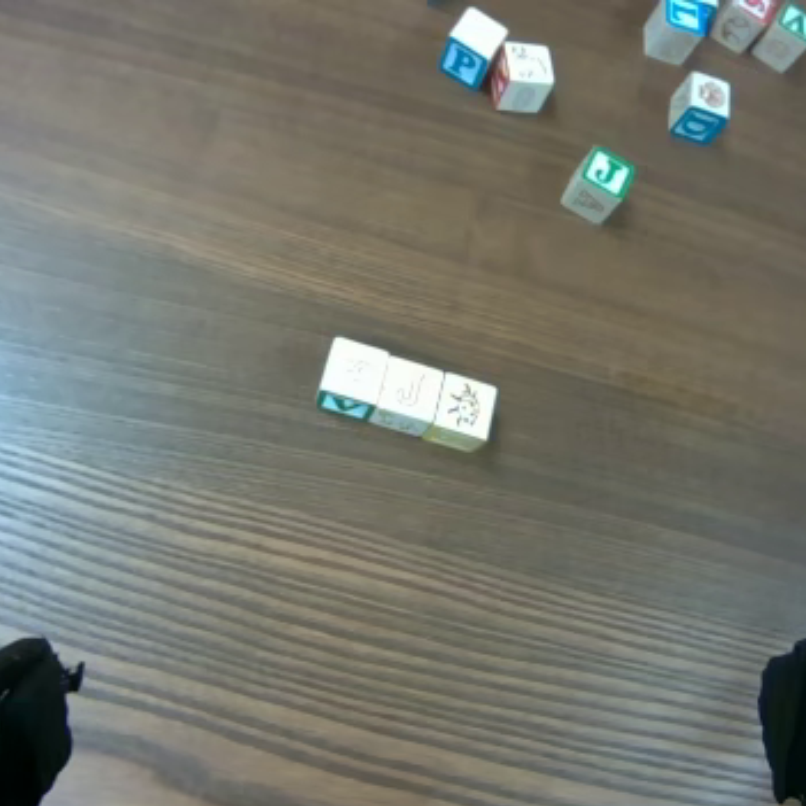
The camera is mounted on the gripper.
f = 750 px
What distance along the pointing axis separates the jaws from the green-faced cube at pixel (352, 377)? I need it in mm. No need to be exact. -> approx. 277 millimeters
What distance along the pointing axis separates the jaws from the bird-marked cube at pixel (598, 187)? I need it in mm. No need to be exact. -> approx. 401 millimeters
Where's the bird-marked cube at pixel (598, 187) relative to the claw, left or right? -> right
How far laterally do the gripper fingers have to travel to be aligned with the green-faced cube at pixel (352, 377)? I need it in mm. No need to be exact. -> left: 40 millimeters
